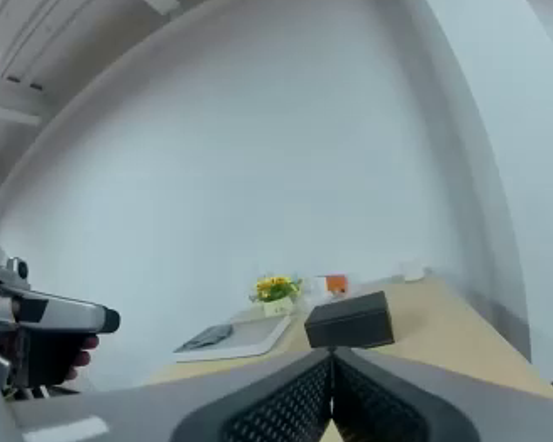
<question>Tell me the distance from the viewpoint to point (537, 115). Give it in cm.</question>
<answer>Approx. 63.8 centimetres.</answer>
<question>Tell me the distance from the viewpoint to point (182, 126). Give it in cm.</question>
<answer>Approx. 146.9 centimetres.</answer>
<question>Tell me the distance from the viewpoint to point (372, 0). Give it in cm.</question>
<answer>Approx. 110.0 centimetres.</answer>
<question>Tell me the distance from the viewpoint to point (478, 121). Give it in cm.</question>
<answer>Approx. 77.8 centimetres.</answer>
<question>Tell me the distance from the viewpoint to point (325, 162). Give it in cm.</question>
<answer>Approx. 120.7 centimetres.</answer>
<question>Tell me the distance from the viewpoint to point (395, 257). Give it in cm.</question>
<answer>Approx. 110.2 centimetres.</answer>
